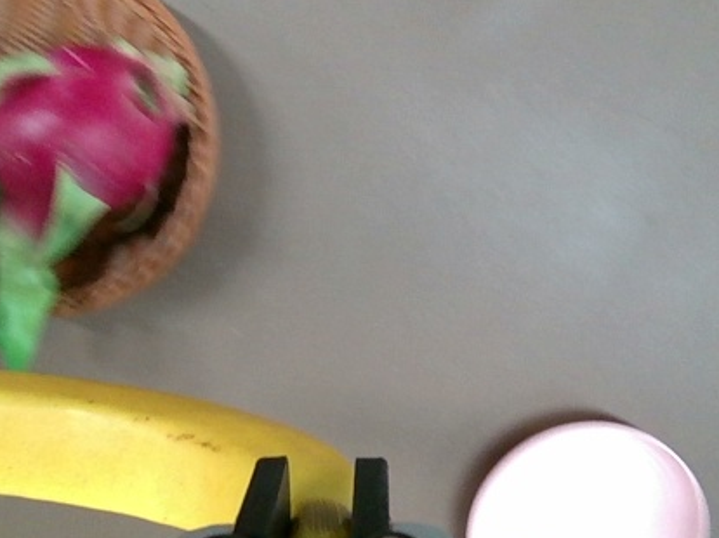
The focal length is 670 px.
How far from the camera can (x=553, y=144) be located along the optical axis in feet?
1.668

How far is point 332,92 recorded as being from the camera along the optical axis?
49.6 centimetres

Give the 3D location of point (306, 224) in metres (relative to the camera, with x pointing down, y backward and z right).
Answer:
(-0.034, -0.516, -0.041)

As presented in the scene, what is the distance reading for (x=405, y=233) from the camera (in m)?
0.520

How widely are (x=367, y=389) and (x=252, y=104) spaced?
240 mm

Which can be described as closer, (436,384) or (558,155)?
(558,155)

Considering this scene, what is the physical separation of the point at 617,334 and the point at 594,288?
43 mm

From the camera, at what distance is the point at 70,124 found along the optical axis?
37.9 centimetres

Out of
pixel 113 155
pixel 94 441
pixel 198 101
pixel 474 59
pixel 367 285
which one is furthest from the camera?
pixel 367 285

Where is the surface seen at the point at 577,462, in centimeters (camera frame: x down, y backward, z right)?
(15.9, -55.2, 17.9)

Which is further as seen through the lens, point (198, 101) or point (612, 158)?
point (612, 158)

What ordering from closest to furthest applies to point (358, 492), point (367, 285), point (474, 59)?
point (358, 492), point (474, 59), point (367, 285)

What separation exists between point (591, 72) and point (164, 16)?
0.308m

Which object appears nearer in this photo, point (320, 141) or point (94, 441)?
point (94, 441)

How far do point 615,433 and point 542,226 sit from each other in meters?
0.179

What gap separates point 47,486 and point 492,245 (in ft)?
1.279

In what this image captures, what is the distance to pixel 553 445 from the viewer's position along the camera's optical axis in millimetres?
544

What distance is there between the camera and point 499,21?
488 millimetres

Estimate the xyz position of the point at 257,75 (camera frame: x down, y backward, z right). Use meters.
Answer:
(-0.143, -0.492, -0.075)

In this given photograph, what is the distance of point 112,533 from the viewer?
1.851 ft

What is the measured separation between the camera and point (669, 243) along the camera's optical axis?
0.527 m

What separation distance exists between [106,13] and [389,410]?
0.361 m

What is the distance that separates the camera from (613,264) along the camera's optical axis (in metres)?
0.529
